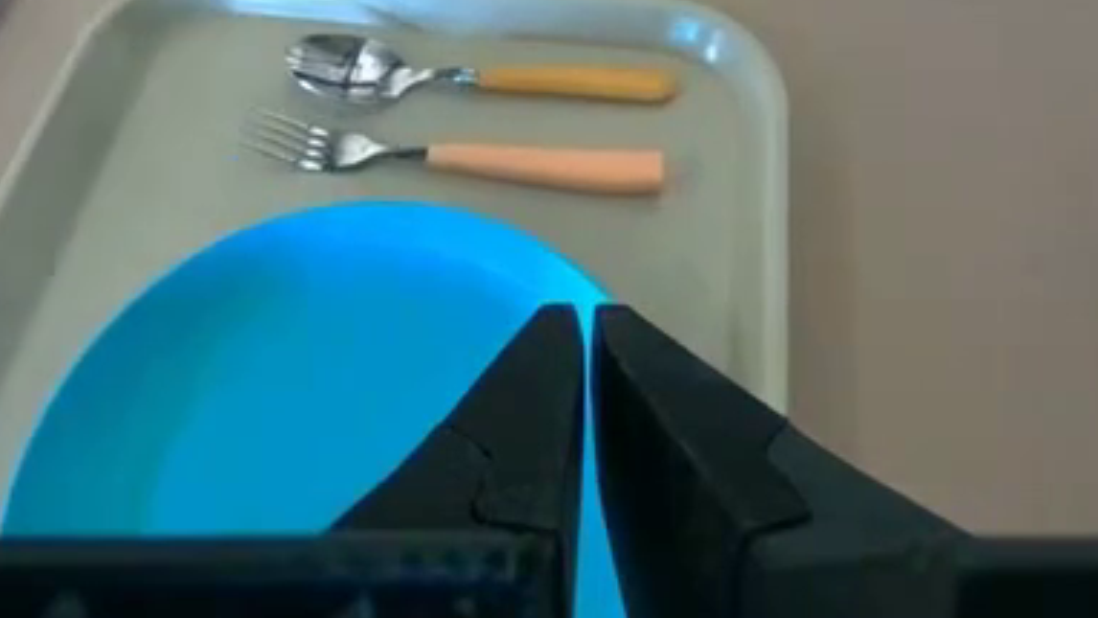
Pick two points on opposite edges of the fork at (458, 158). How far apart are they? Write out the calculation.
True size ≈ 20.7 cm
Endpoints: (242, 136), (662, 179)
Size in the image = √((662 - 242)² + (179 - 136)²) = 422 px
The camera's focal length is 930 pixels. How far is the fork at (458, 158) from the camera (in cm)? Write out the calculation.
Distance = focal length · true size / size in the image = 930 · 20.7 / 422 = 45.6 cm
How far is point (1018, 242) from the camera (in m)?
0.416
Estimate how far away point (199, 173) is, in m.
0.452
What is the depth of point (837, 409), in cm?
37.6
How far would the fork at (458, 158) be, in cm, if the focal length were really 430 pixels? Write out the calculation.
Distance = focal length · true size / size in the image = 430 · 20.7 / 422 = 21.1 cm
